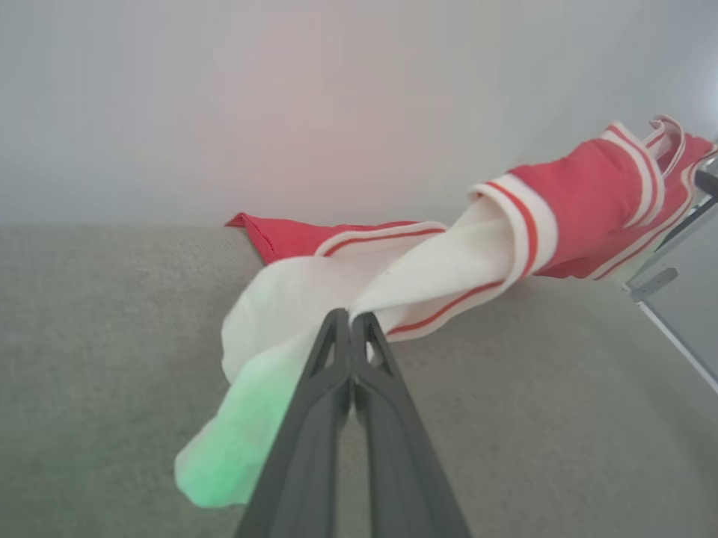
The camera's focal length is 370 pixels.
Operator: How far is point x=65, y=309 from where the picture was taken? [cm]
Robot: Around 18.5 centimeters.
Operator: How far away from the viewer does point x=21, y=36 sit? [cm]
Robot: Around 24.7 centimeters.
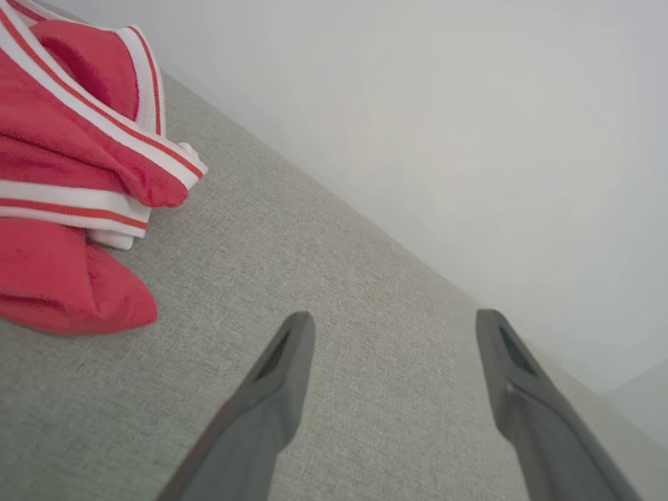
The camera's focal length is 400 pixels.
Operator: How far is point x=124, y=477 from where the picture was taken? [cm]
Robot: Around 15.6 centimeters.
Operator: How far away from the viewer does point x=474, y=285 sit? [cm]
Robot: Around 63.9 centimeters.
